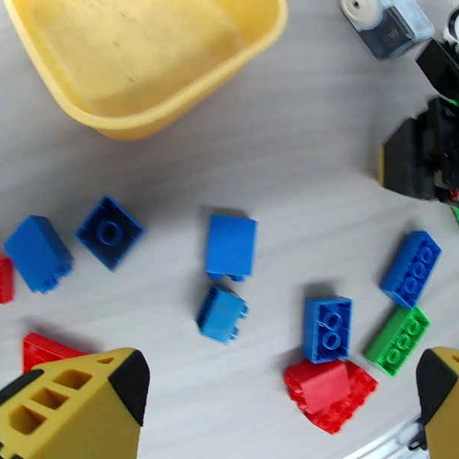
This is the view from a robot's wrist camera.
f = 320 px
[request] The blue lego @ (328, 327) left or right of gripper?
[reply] right
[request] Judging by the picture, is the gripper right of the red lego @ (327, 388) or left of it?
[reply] left
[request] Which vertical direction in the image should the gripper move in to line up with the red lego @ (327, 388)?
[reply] down
